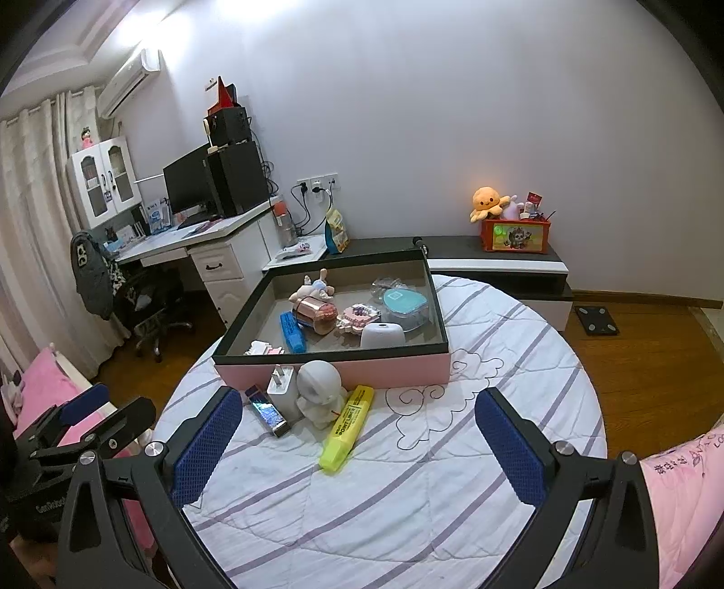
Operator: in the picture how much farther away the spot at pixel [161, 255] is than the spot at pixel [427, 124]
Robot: By about 19.8 cm.
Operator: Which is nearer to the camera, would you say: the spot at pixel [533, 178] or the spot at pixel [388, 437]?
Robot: Going with the spot at pixel [388, 437].
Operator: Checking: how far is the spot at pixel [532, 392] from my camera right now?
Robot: Close to 24.7 cm.
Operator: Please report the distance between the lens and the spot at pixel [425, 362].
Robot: About 27.5 cm.
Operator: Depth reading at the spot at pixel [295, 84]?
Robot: Somewhere near 108.0 cm.
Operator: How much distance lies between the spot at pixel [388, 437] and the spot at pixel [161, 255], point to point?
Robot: Around 159.6 cm, point to point.
